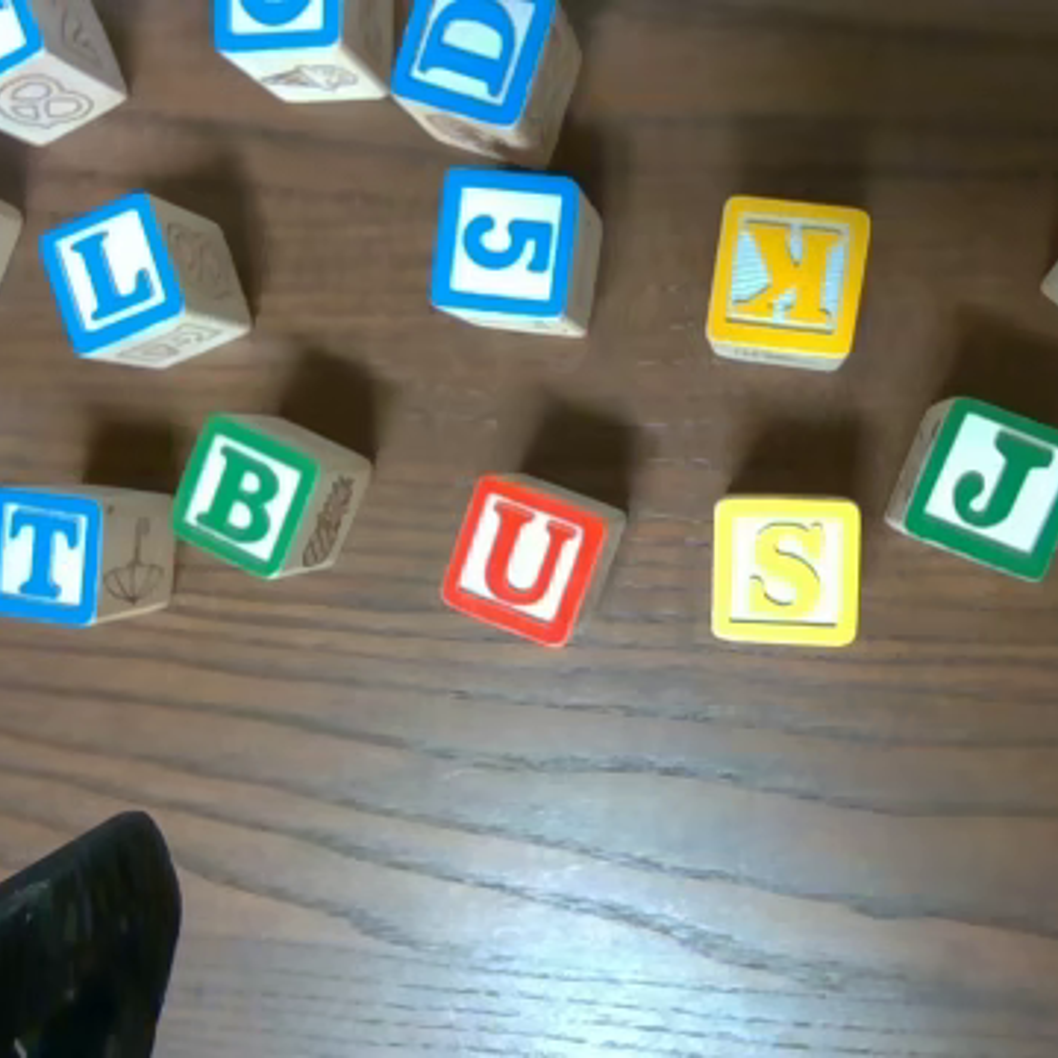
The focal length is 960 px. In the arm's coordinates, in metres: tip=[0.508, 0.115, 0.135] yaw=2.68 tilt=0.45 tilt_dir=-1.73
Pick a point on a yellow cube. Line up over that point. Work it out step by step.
Yellow cube: pixel (786, 586)
Spot straight below the gripper: (713, 669)
Gap right in the picture ≈ 0.017 m
Gap up in the picture ≈ 0.023 m
Picture right, in the arm's axes = (cos(yaw), sin(yaw)) = (cos(2.68), sin(2.68)) = (-0.895, 0.445)
Picture up, in the arm's axes = (-sin(yaw), cos(yaw)) = (-0.445, -0.895)
Move = gap right · picture right + gap up · picture up = 0.017 · (-0.895, 0.445) + 0.023 · (-0.445, -0.895) = (-0.025, -0.013) m
New position = tip + move = (0.508, 0.115) + (-0.025, -0.013) = (0.483, 0.102) m
Distance to move = √((-0.025)² + (-0.013)²) = 0.028 m
Lined up before moving (within 0.02 m)? 0.028 ≥ 0.02, so no
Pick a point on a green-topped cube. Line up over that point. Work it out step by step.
Green-topped cube: pixel (994, 474)
Spot straight below the gripper: (713, 669)
Gap right in the picture ≈ 0.058 m
Gap up in the picture ≈ 0.045 m
Picture right, in the arm's axes = (cos(yaw), sin(yaw)) = (cos(2.68), sin(2.68)) = (-0.895, 0.445)
Picture up, in the arm's axes = (-sin(yaw), cos(yaw)) = (-0.445, -0.895)
Move = gap right · picture right + gap up · picture up = 0.058 · (-0.895, 0.445) + 0.045 · (-0.445, -0.895) = (-0.072, -0.014) m
New position = tip + move = (0.508, 0.115) + (-0.072, -0.014) = (0.436, 0.101) m
Distance to move = √((-0.072)² + (-0.014)²) = 0.073 m
Lined up before moving (within 0.02 m)? 0.073 ≥ 0.02, so no
